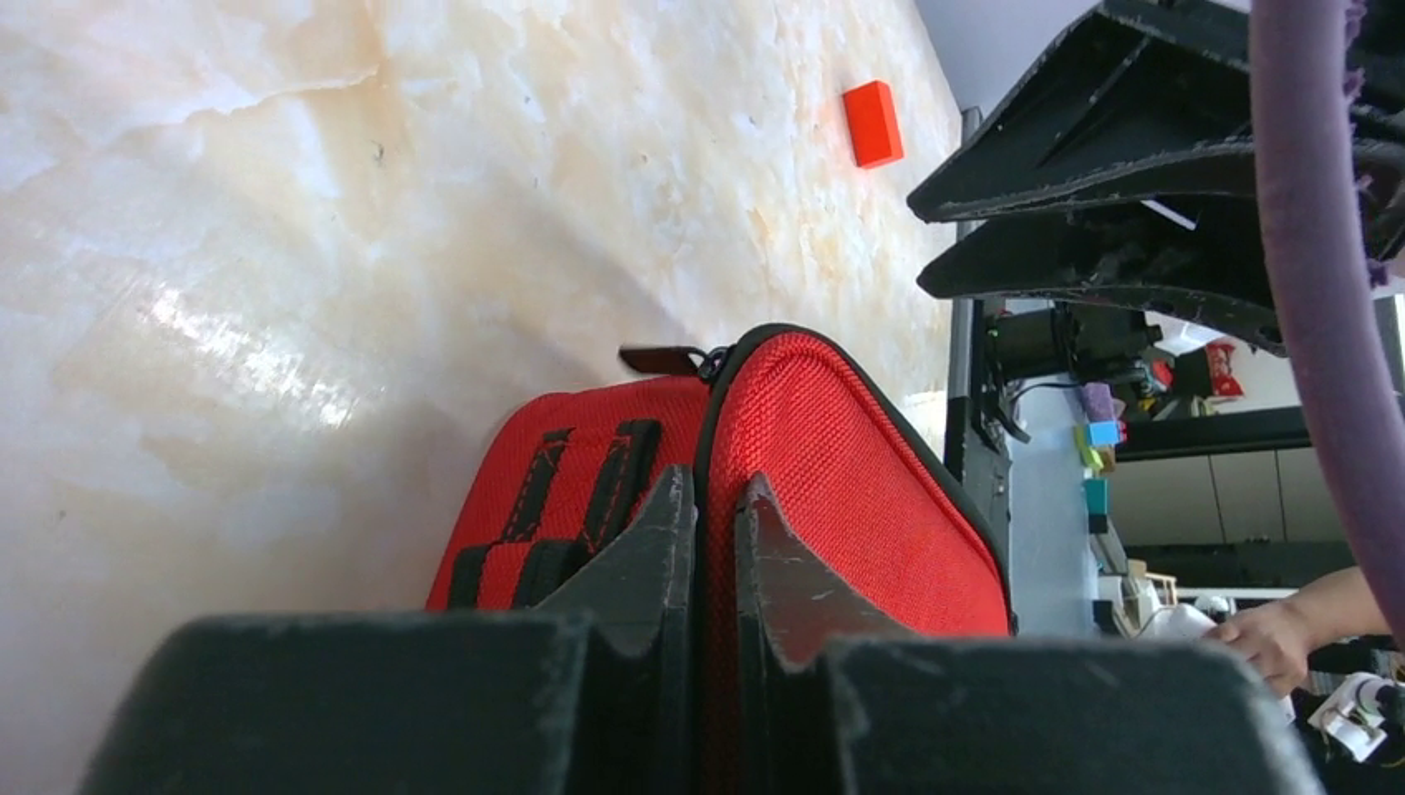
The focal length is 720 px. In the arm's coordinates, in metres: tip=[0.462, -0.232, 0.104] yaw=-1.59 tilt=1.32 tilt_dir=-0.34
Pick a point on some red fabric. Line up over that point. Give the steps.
Red fabric: pixel (660, 398)
Spot straight below the gripper: (476, 521)
Gap right in the picture ≈ 0.005 m
Gap up in the picture ≈ 0.025 m
Picture right, in the arm's axes = (cos(yaw), sin(yaw)) = (cos(-1.59), sin(-1.59)) = (-0.019, -1.000)
Picture up, in the arm's axes = (-sin(yaw), cos(yaw)) = (1.000, -0.019)
Move = gap right × picture right + gap up × picture up = 0.005 × (-0.019, -1.000) + 0.025 × (1.000, -0.019) = (0.025, -0.005) m
New position = tip + move = (0.462, -0.232) + (0.025, -0.005) = (0.487, -0.237) m
Length of the move = √(0.025² + (-0.005)²) = 0.025 m
Lined up before moving (within 0.02 m)? 0.025 ≥ 0.02, so no
